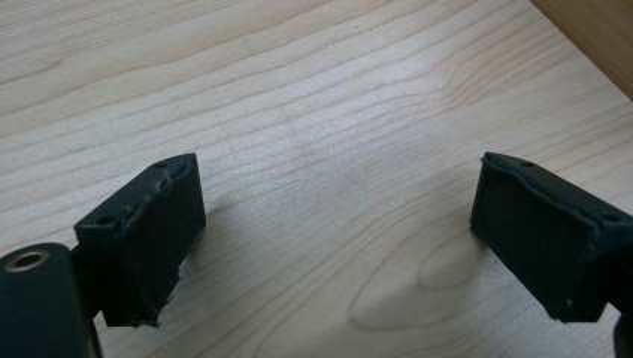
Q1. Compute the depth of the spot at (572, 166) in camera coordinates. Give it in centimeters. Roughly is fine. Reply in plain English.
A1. From the viewpoint of this photo, the spot at (572, 166) is 11 cm away.

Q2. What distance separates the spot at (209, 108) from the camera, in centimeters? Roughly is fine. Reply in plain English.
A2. The range from the camera to the spot at (209, 108) is 11 cm.

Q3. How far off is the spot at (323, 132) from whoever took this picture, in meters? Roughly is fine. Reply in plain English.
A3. In camera coordinates, the spot at (323, 132) has a depth of 0.11 m.

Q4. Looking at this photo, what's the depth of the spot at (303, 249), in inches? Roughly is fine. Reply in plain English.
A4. From the viewpoint of this photo, the spot at (303, 249) is 4 in away.

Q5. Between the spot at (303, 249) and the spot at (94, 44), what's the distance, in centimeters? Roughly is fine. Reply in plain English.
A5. The vector from the spot at (303, 249) to the spot at (94, 44) has a length of 12 cm.

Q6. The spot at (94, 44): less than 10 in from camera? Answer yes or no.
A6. yes

